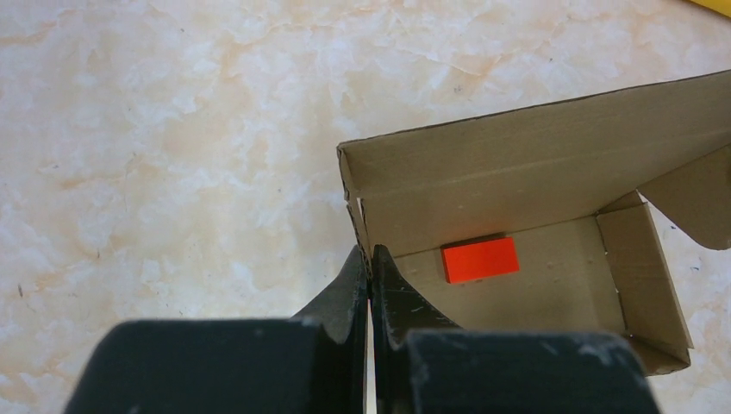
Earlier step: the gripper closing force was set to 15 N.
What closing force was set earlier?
The closing force was set to 15 N.

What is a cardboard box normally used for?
It is normally used for storing or carrying things.

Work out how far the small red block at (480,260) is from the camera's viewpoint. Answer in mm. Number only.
260

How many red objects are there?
There is one red object.

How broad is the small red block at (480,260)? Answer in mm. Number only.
26

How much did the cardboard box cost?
Can't tell from the photo.

